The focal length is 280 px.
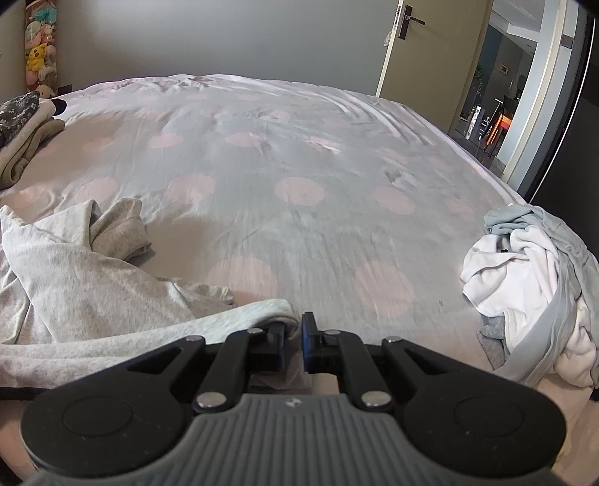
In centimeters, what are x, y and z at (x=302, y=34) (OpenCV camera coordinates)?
(5.1, -137.2, 138.3)

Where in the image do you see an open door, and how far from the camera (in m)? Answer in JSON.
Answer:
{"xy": [423, 56], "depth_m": 1.394}

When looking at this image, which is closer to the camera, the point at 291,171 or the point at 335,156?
the point at 291,171

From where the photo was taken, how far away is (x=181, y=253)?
0.910 feet

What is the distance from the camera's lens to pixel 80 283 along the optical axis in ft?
0.58

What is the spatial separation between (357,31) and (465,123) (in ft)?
10.93

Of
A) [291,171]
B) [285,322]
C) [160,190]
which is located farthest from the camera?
[291,171]

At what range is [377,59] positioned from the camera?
1.48 metres

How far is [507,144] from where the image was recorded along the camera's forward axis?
2.20 meters

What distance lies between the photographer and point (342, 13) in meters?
1.28

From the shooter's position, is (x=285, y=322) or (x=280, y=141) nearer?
(x=285, y=322)

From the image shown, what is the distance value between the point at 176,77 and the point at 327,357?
118.7 centimetres

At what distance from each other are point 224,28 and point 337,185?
1.66m

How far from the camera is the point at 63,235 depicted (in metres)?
0.20

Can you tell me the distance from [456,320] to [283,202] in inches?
10.17

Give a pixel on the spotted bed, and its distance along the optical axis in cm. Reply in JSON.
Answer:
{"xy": [300, 157], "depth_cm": 46.4}

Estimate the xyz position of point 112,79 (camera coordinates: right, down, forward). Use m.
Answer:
(-1.281, -1.219, 1.380)

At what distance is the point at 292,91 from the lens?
0.86 meters

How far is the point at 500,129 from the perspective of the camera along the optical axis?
95.18 inches
